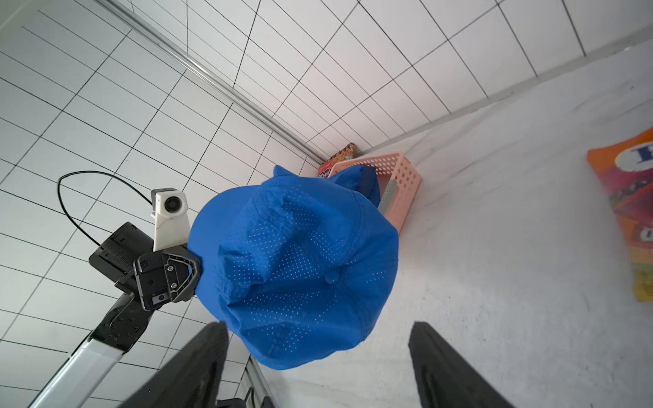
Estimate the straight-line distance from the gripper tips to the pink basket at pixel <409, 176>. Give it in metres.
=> Approximately 0.440 m
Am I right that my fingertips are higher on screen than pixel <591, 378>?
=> Yes
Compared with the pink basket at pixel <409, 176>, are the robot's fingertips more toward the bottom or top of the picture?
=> Bottom
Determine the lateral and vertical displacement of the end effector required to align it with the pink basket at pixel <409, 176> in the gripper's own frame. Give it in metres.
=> 0.188 m to the right and 0.076 m down
